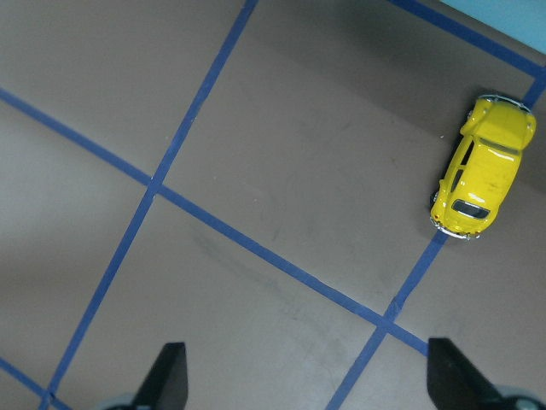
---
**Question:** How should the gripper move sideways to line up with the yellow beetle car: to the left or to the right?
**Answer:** Right.

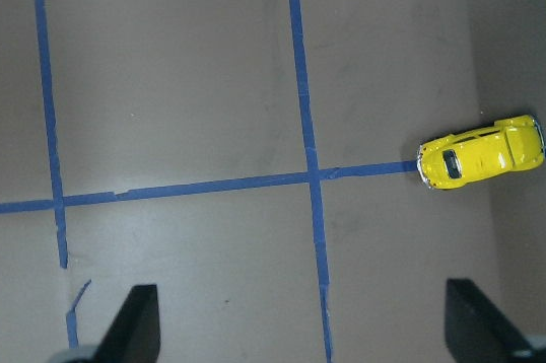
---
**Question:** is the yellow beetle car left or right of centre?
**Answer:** Right.

